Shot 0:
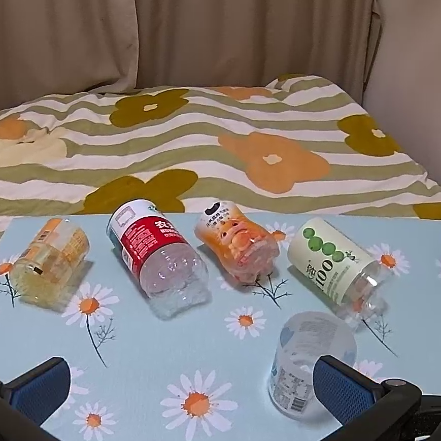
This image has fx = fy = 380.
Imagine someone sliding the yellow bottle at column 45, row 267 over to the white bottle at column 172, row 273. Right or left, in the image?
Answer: right
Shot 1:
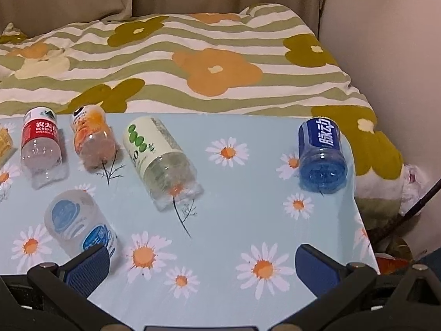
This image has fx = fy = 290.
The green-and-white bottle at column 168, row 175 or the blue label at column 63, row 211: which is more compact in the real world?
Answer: blue label
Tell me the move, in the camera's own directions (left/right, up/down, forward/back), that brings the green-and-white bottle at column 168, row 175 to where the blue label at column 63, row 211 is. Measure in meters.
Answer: left: 0.099, down: 0.038 and back: 0.070
